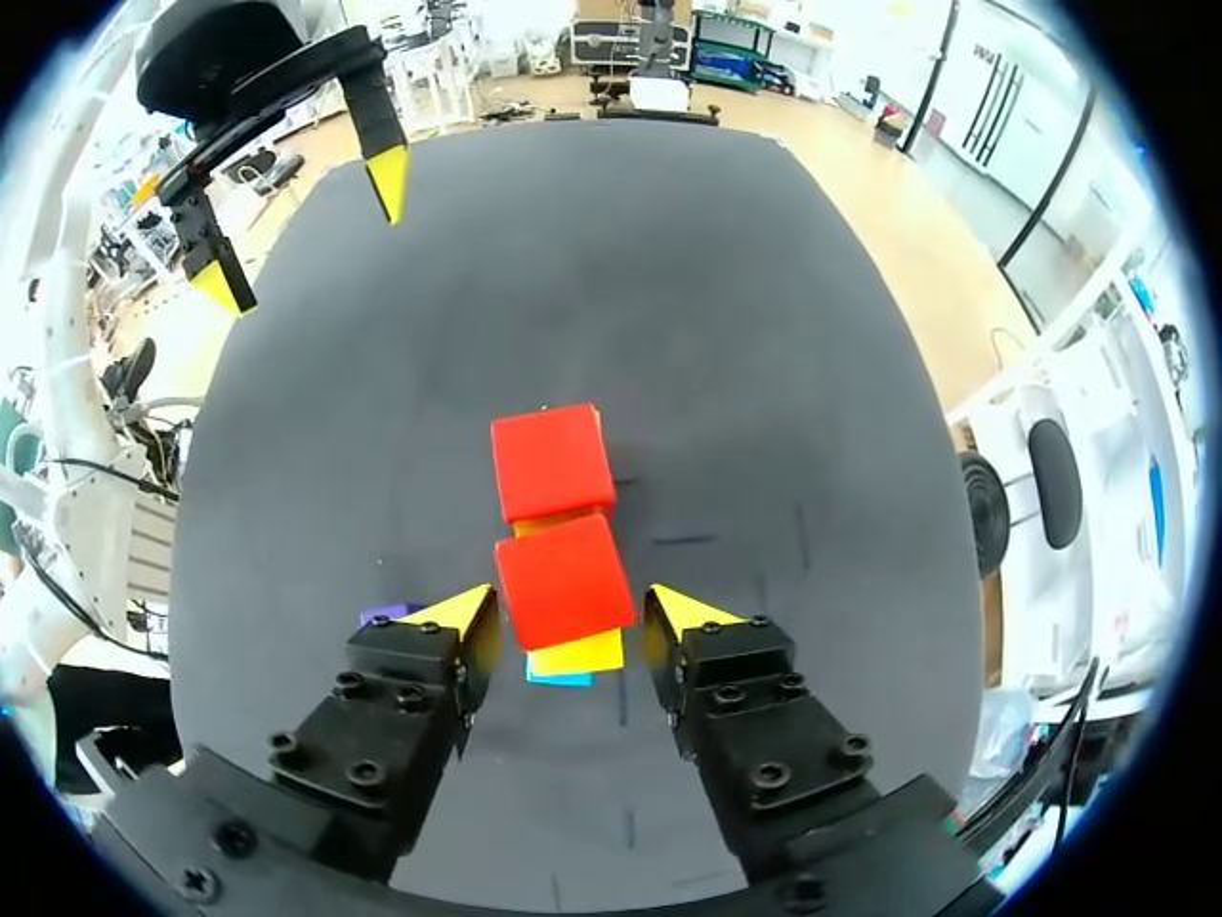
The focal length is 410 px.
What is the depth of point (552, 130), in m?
0.398
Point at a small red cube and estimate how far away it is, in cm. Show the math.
Pixel: (566, 591)
Endpoints: (506, 601), (622, 566)
Size in the image = sqrt((622 - 506)**2 + (601 - 566)**2) = 121 px
Actual size ~ 3.0 cm
Distance from the camera = focal length * actual size / size in the image = 410 * 3.0 / 121 = 10.2 cm
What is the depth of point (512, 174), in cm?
35.4
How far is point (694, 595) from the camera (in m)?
0.203
